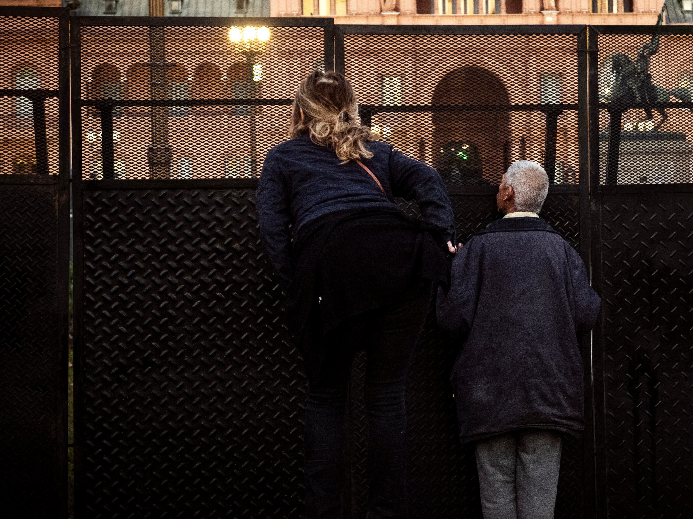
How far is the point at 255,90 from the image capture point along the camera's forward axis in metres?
4.87

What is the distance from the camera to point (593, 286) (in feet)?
16.3

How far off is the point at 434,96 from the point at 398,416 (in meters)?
1.78

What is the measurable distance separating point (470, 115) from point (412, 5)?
48820 mm

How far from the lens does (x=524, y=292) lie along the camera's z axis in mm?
4269

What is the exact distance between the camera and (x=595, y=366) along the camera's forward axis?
16.1 feet

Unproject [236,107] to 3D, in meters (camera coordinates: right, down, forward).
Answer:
(-0.56, -0.78, 4.86)

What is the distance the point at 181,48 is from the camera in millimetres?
4914

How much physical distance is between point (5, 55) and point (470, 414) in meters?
2.97

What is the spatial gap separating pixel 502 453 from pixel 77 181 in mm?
2531

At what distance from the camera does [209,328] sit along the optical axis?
4.93 m

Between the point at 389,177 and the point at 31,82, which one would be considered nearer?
the point at 389,177

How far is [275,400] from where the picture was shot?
490cm

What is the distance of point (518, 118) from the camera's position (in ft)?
16.0

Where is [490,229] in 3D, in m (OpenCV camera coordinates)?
(0.68, -0.14, 4.39)

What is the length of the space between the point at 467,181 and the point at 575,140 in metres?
0.62

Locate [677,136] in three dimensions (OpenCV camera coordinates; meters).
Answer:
(1.79, -0.67, 4.93)

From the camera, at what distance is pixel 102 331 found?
16.2 feet

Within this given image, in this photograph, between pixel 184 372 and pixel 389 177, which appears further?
pixel 184 372

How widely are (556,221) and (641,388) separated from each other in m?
1.01
